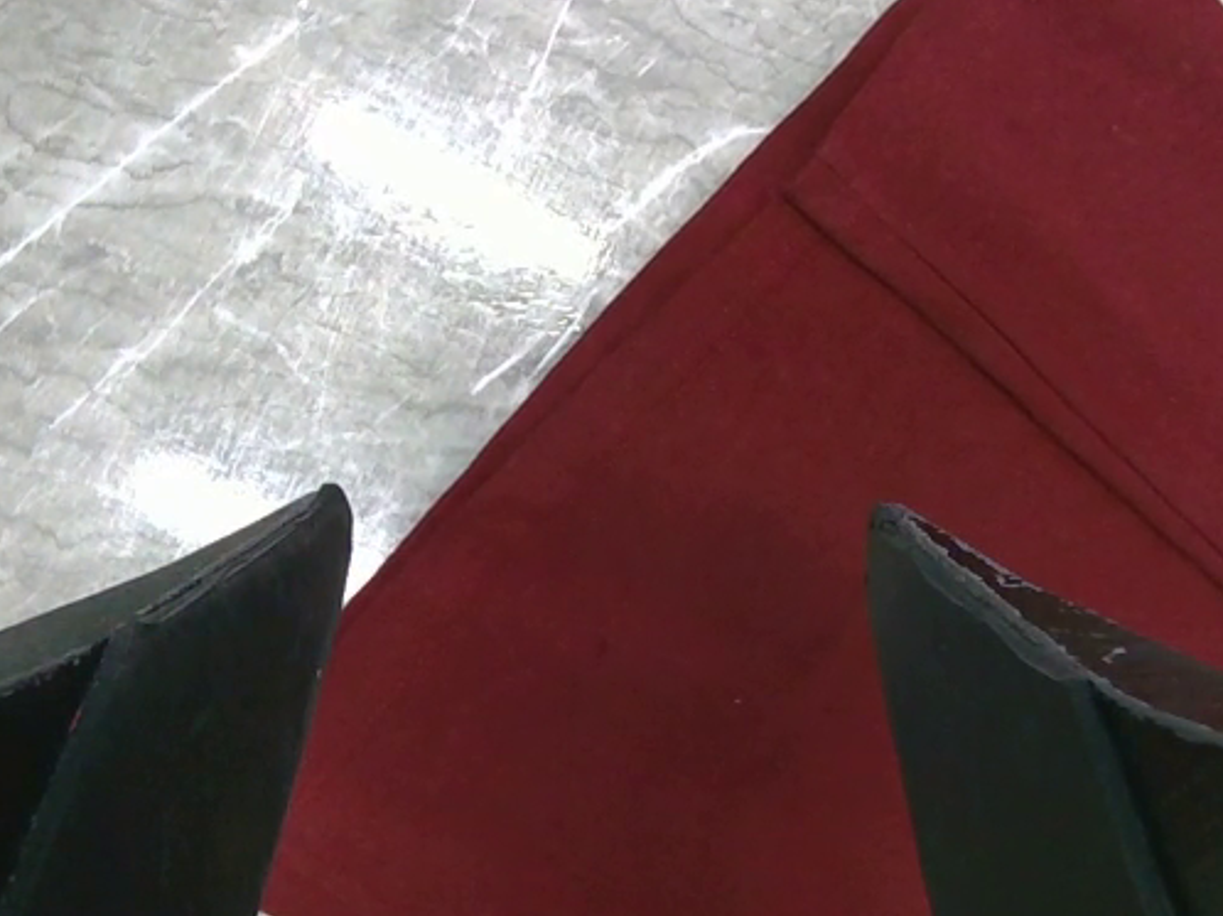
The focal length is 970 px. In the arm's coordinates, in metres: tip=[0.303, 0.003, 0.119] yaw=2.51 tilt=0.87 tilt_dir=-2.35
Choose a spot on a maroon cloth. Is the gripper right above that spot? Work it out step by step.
Maroon cloth: pixel (1057, 288)
Spot straight below the gripper: (554, 462)
Error right in the image ≈ 0.139 m
Error up in the image ≈ 0.049 m
Image right, in the arm's axes = (cos(yaw), sin(yaw)) = (cos(2.51), sin(2.51)) = (-0.807, 0.590)
Image up, in the arm's axes = (-sin(yaw), cos(yaw)) = (-0.590, -0.807)
Move = error right × image right + error up × image up = 0.139 × (-0.807, 0.590) + 0.049 × (-0.590, -0.807) = (-0.141, 0.042) m
Target = tip + move = (0.303, 0.003) + (-0.141, 0.042) = (0.162, 0.045) m
Length of the move = √((-0.141)² + 0.042²) = 0.147 m
Lined up (within 0.02 m)? 0.147 ≥ 0.02, so no
